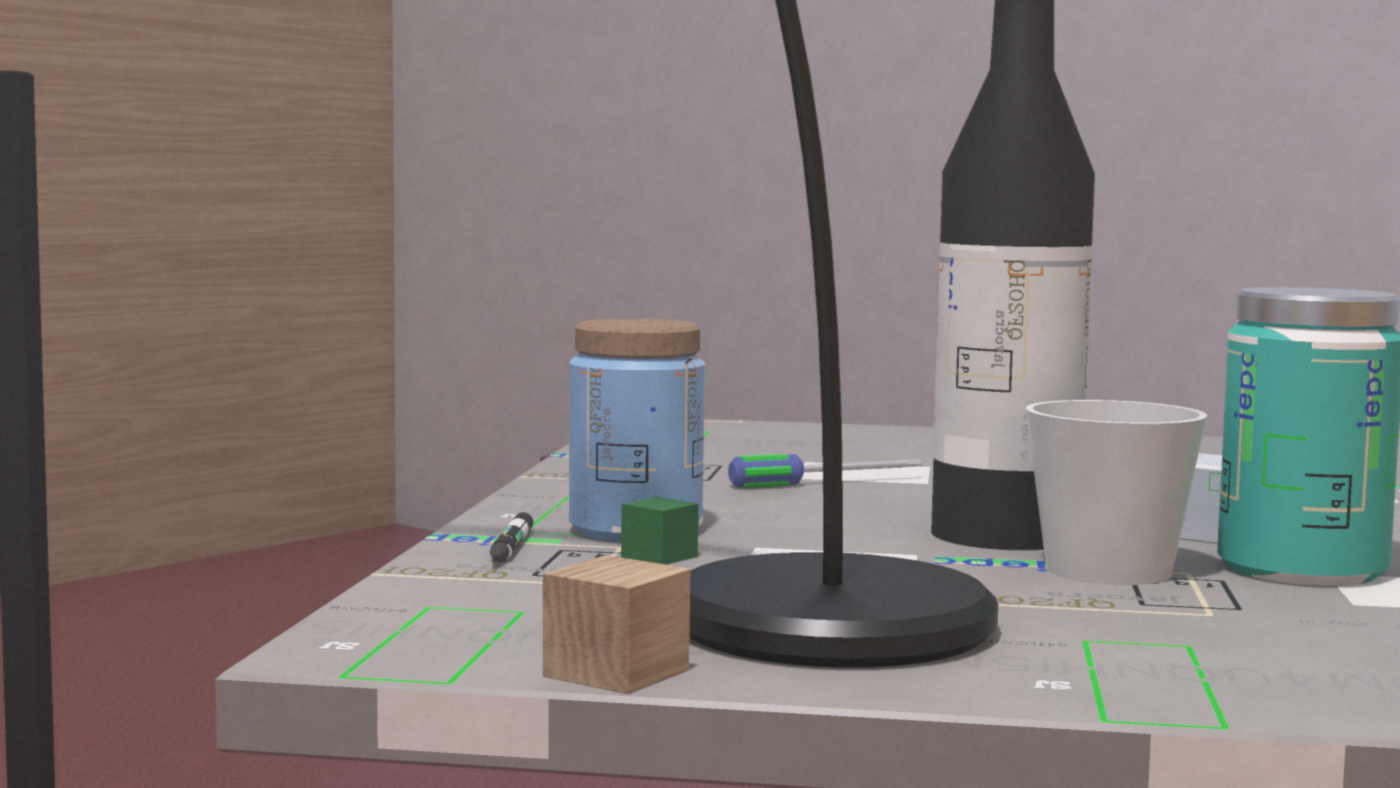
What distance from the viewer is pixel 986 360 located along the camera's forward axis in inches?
34.99

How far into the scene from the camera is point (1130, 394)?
128.77 inches

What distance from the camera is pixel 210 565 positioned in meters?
4.106

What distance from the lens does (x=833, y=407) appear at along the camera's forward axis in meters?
0.725

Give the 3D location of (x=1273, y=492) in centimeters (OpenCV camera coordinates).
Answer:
(26.2, 4.5, 82.5)

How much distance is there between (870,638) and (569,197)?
3.518m

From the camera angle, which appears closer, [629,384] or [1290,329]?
[1290,329]

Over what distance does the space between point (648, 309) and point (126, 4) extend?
1.305 meters

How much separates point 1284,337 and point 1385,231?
2.314 metres

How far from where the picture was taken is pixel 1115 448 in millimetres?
806

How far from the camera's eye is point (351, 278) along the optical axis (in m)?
4.441

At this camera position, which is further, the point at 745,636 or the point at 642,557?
the point at 642,557

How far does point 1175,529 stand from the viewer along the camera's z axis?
32.60 inches

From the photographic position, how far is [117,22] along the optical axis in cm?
389.1

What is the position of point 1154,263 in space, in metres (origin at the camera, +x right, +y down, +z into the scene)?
(0.809, -0.232, 3.219)

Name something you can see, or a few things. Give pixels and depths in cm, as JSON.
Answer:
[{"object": "jar", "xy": [634, 419], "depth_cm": 88.7}, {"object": "pen", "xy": [511, 537], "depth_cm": 86.4}]

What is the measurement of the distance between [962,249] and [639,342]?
16.6 cm

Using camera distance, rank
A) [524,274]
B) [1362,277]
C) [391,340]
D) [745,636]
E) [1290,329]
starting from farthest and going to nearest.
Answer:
[391,340], [524,274], [1362,277], [1290,329], [745,636]
